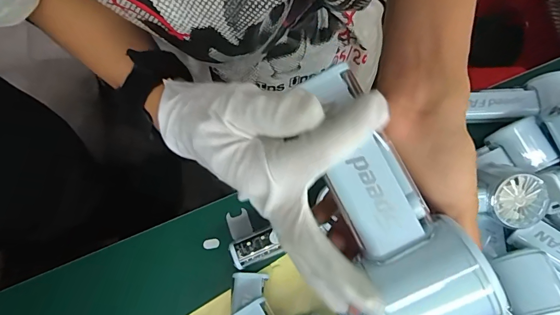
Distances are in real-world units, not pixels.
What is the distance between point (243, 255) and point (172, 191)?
0.763 m

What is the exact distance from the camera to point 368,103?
0.587 feet

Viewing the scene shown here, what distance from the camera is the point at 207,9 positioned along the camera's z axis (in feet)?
0.615

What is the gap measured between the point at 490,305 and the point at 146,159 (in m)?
1.021

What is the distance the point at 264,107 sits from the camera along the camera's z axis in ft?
0.558

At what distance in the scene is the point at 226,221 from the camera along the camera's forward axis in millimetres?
426

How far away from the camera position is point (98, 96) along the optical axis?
1002 millimetres

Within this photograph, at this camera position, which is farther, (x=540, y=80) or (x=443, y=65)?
(x=540, y=80)

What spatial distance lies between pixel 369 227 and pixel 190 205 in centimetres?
98.4

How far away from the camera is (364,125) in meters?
0.177

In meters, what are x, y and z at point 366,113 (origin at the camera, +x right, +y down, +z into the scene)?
(0.042, -0.021, 0.177)

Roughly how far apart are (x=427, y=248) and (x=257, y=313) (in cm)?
20.5

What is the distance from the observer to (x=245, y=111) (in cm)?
17.7

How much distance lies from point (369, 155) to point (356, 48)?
0.903ft

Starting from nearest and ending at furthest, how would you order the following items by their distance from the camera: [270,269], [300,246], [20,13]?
[300,246] → [20,13] → [270,269]

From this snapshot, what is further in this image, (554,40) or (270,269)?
(554,40)

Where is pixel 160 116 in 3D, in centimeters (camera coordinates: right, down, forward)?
(-7.2, -2.5, 22.4)

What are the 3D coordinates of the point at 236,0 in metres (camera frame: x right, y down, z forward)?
(-0.021, -0.077, 0.180)

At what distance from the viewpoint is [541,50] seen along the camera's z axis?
2.520 feet

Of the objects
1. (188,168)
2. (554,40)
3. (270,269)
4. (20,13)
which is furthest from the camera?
(188,168)

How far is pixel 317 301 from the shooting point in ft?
1.284

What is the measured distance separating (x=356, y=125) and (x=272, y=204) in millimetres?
60

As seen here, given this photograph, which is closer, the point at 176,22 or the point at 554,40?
the point at 176,22
